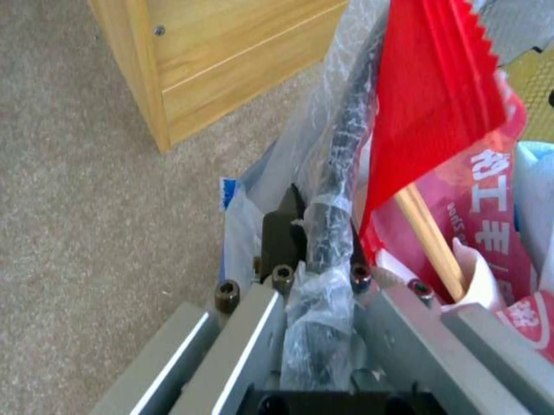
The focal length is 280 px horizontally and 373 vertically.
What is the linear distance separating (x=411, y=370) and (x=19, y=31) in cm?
60.0

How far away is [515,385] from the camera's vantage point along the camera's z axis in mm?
64

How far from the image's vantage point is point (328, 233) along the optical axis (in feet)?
0.328

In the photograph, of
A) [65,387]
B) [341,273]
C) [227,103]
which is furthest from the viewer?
[227,103]

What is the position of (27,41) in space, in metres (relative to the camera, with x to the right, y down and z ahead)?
(-0.373, -0.195, 0.421)

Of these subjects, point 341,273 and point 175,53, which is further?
point 175,53

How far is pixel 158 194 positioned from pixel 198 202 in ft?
0.176

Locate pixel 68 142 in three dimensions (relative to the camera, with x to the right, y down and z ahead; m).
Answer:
(-0.284, -0.073, 0.383)

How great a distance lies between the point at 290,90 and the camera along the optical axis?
0.501m

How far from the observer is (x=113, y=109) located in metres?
0.411

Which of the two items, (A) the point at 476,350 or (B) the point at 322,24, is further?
(B) the point at 322,24

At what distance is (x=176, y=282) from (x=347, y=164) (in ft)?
0.996

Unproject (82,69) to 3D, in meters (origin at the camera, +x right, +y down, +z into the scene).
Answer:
(-0.292, -0.163, 0.421)

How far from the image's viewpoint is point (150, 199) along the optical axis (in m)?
0.382

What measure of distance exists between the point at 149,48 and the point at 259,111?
20.7cm

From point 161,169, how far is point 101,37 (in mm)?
208

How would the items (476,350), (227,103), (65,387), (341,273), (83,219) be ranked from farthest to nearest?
(227,103), (83,219), (65,387), (341,273), (476,350)

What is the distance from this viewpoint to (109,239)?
35.4cm

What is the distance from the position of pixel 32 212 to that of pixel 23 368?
5.42 inches

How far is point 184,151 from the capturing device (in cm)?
41.7

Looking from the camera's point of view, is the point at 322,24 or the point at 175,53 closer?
the point at 175,53

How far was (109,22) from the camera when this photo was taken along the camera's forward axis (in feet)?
1.235

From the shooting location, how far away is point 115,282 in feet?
1.114
